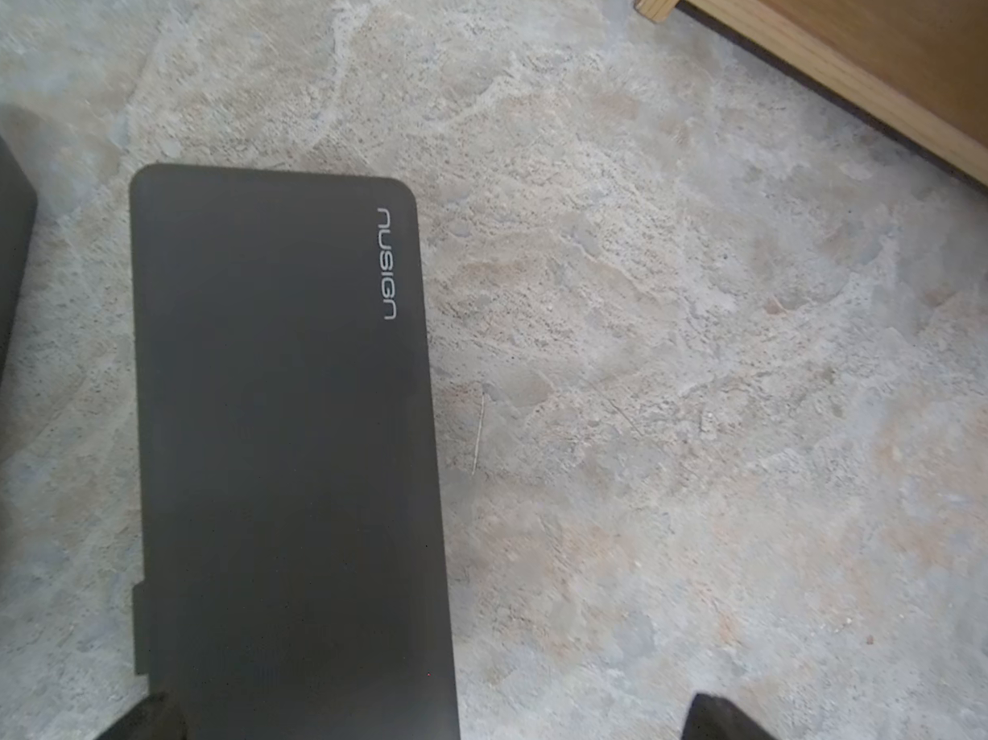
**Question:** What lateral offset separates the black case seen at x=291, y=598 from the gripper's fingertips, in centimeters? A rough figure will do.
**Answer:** 3cm to the left.

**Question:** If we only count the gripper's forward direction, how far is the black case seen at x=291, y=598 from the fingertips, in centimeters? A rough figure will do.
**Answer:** 3cm.

